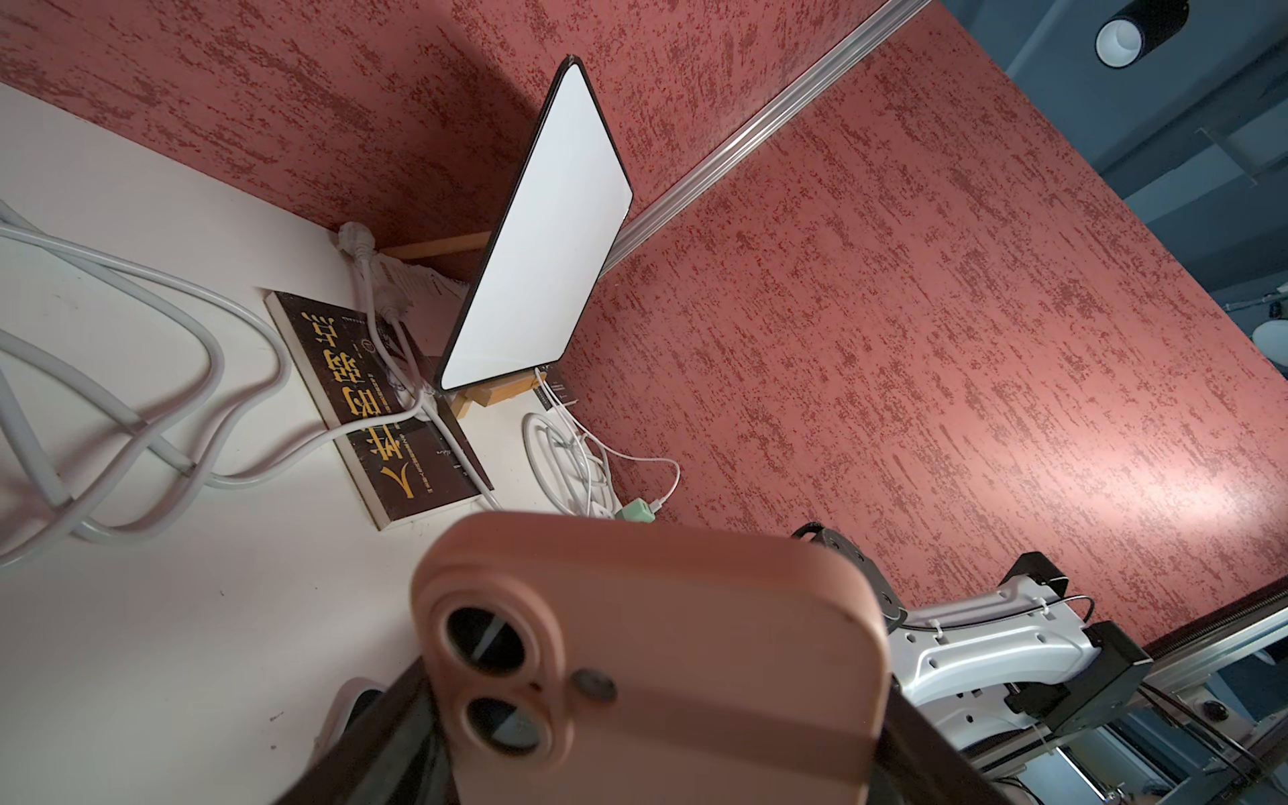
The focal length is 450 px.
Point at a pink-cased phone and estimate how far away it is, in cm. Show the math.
Location: (637, 655)
Opposite edges: (424, 659), (888, 659)
Apparent span = 888 - 424 = 464 px
Actual span ≈ 6.6 cm
Distance from the camera = focal length · actual span / apparent span = 450 · 6.6 / 464 = 6.4 cm
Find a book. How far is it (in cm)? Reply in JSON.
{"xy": [404, 467], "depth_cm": 38.3}
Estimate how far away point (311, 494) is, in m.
0.311
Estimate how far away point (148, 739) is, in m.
0.188
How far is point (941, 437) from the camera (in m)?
0.753
